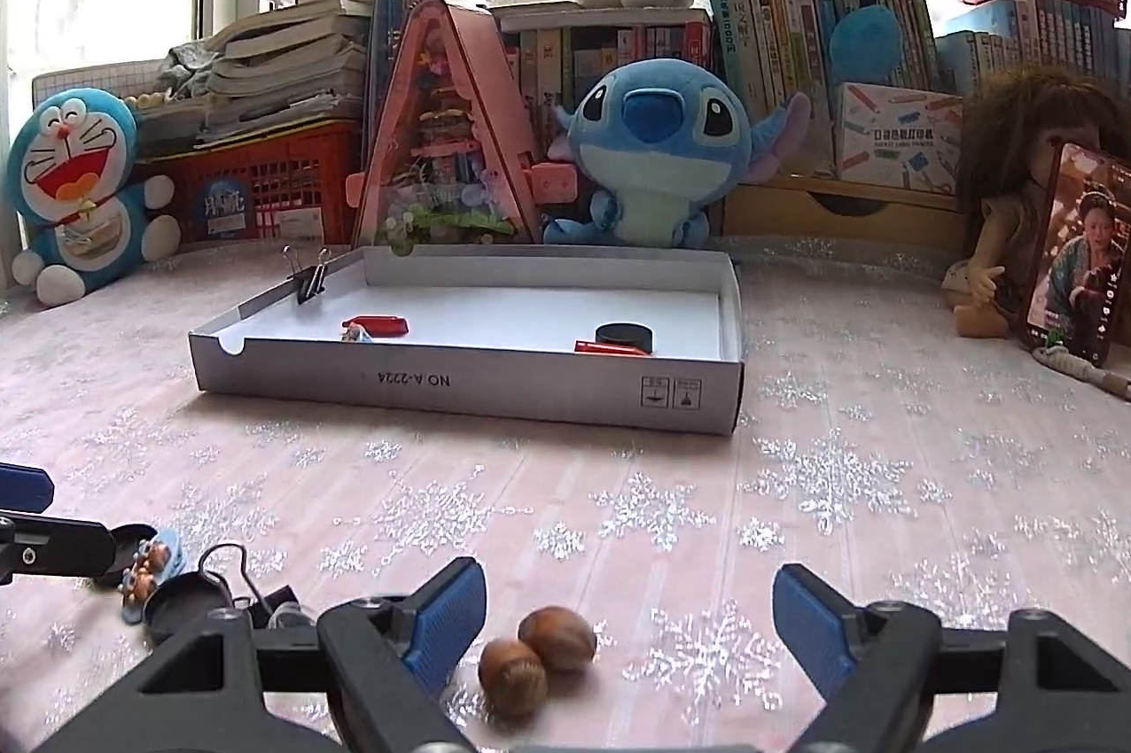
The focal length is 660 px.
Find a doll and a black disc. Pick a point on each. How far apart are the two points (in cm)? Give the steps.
Doll: pixel (1020, 121), depth: about 42.6 cm
Black disc: pixel (611, 333), depth: about 38.5 cm
Gap across the image: about 37.2 cm
Depth gap = 42.6 - 38.5 = 4.1 cm
Distance = sqrt(gap across the image^2 + depth gap^2) = sqrt(37.2^2 + 4.1^2) = 37.4 cm
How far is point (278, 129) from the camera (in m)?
0.585
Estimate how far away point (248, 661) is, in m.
0.069
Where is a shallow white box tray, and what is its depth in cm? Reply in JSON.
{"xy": [498, 321], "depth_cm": 43.5}
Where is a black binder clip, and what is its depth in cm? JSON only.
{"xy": [311, 277], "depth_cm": 43.2}
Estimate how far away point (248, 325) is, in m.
0.367
